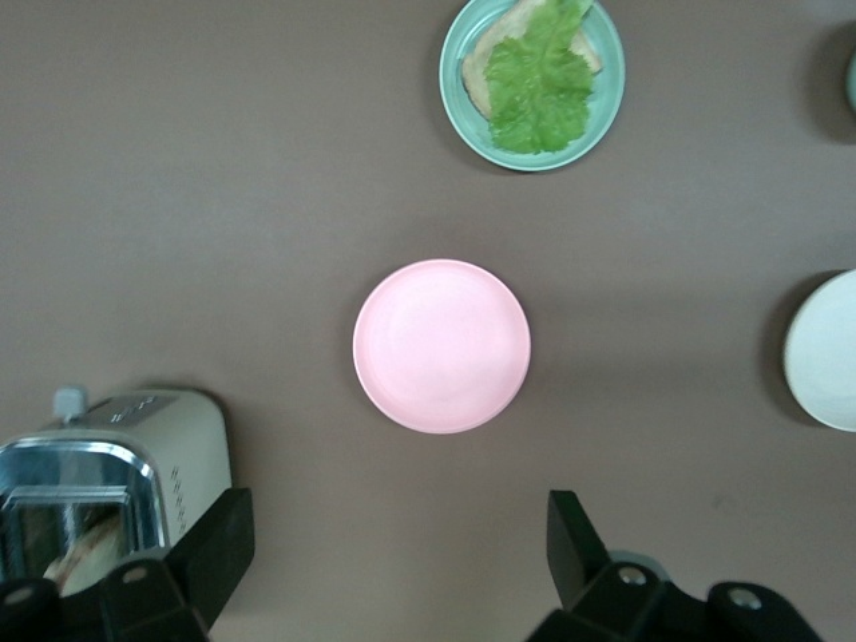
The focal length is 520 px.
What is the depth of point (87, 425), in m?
0.454
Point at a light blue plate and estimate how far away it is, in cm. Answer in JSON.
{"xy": [605, 107], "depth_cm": 56.0}
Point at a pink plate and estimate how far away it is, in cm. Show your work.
Pixel: (442, 333)
Edges: (353, 346), (530, 346)
Apparent size = 530 - 353 = 177 px
Physical size: about 19.9 cm
Distance = focal length * physical size / apparent size = 520 * 19.9 / 177 = 58.5 cm
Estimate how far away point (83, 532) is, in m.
0.444
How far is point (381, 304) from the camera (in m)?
0.587
